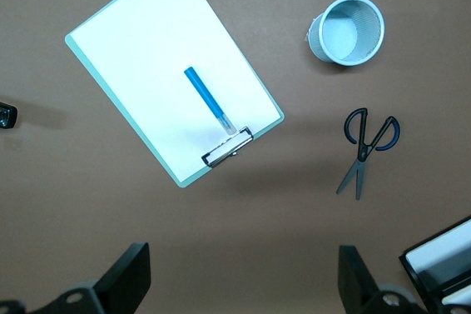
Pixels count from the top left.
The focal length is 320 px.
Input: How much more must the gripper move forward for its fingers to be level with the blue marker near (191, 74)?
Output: 368 mm.
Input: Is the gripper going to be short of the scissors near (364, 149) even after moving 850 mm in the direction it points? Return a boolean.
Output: False
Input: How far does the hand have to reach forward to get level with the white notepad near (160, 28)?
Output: 375 mm.
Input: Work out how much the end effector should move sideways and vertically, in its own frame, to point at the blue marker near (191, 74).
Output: Left by 108 mm / up by 117 mm.
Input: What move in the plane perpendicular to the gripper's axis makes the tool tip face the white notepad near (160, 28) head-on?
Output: Left by 158 mm / up by 190 mm.
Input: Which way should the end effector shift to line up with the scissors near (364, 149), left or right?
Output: Right.
